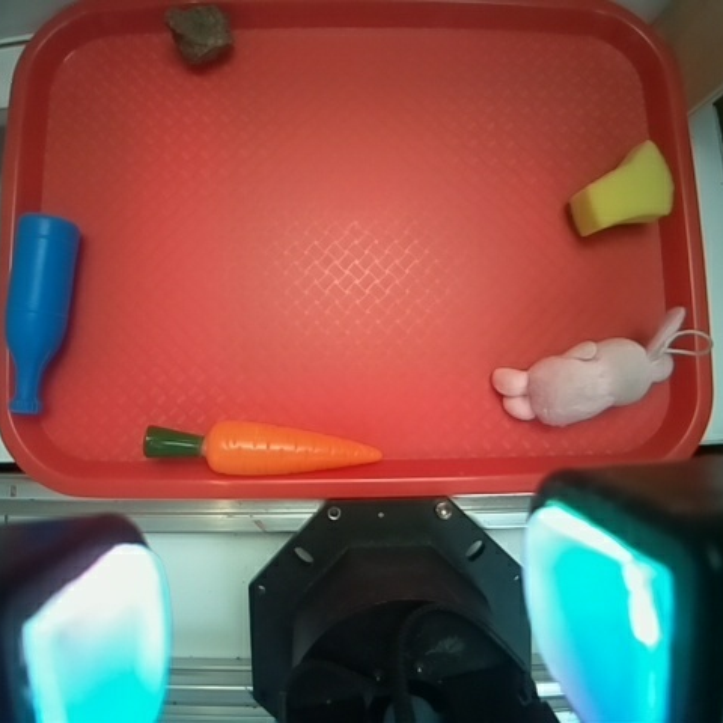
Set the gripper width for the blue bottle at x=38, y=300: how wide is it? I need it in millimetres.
About 31 millimetres, judging by the image.

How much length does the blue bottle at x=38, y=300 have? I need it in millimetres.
Around 109 millimetres, longest side.

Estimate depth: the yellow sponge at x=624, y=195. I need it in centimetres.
Around 26.8 centimetres.

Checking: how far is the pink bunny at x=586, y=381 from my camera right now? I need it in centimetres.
Roughly 25.2 centimetres from the viewpoint.

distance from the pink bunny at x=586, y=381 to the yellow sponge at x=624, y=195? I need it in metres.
It's about 0.109 metres.

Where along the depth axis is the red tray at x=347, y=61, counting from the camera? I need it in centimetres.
Maybe 29.5 centimetres.

